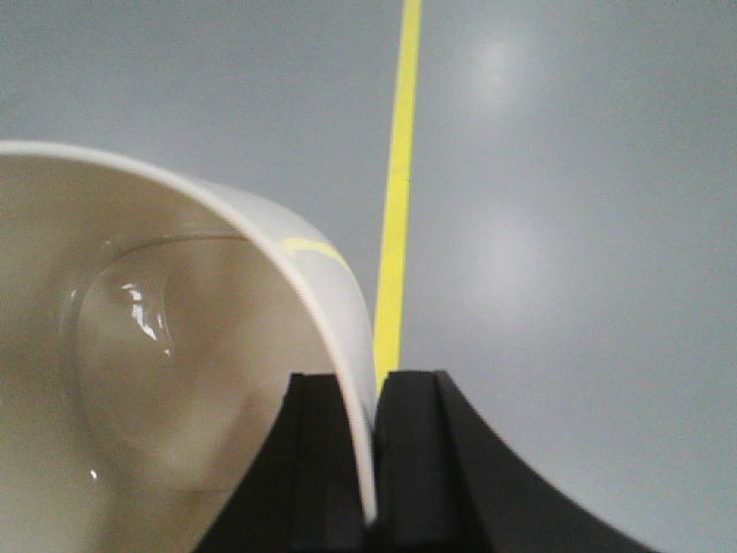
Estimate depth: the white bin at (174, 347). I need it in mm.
201mm
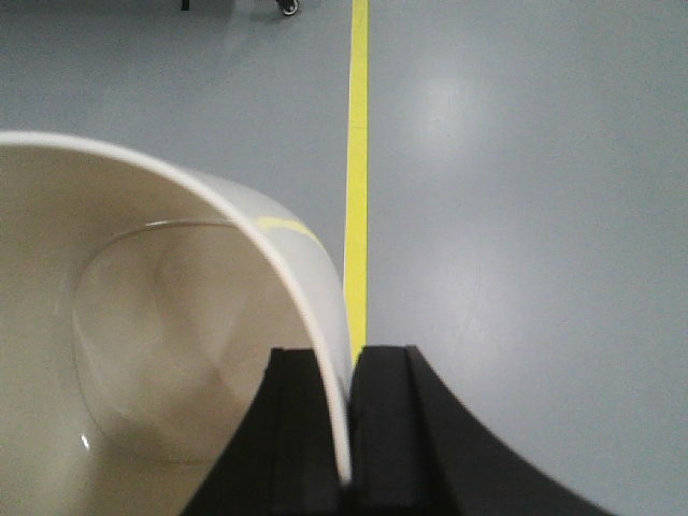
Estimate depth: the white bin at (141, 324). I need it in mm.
197mm
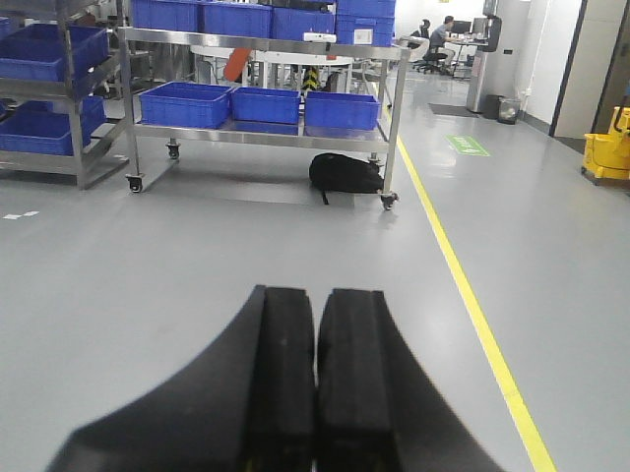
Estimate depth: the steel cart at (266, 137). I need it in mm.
2563mm
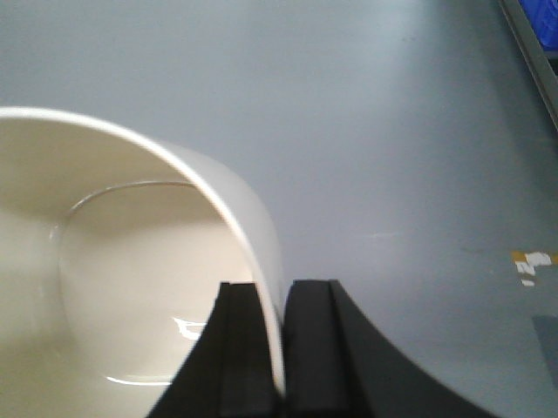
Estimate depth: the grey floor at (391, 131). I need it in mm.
1485mm
